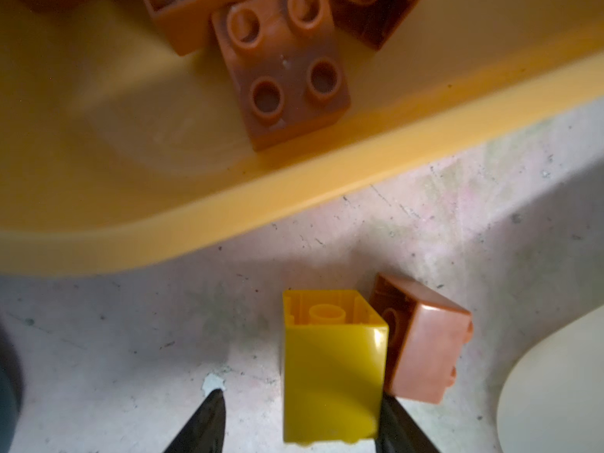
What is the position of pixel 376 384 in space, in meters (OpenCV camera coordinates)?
(0.023, 0.046, 0.079)

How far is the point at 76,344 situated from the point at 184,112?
0.301ft

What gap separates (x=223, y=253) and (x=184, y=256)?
0.014m

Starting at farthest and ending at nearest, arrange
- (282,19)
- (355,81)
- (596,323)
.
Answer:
(596,323)
(355,81)
(282,19)

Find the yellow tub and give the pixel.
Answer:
[297,188]

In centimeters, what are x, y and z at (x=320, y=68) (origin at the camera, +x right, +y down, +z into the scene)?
(0.5, -3.9, 7.3)

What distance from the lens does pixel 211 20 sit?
0.232 feet

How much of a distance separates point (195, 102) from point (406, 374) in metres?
0.105

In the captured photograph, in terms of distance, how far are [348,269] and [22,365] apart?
132 millimetres

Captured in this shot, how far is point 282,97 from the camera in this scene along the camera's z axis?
71 mm

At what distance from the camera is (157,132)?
84 mm

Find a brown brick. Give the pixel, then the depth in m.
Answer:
[425,341], 0.080 m

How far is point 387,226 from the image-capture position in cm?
10.6

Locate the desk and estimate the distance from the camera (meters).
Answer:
(136,325), 0.099 meters

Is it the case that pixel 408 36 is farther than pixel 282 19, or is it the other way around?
pixel 408 36

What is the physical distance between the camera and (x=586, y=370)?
0.098m

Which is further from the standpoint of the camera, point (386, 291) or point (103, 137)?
point (386, 291)

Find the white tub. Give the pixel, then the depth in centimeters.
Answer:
(599, 376), 9.4 centimeters

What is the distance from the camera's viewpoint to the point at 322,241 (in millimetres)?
103

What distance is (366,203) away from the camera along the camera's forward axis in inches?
4.08

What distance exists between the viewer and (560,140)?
0.110m

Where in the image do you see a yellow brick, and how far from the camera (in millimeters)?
[331,369], 77 millimeters
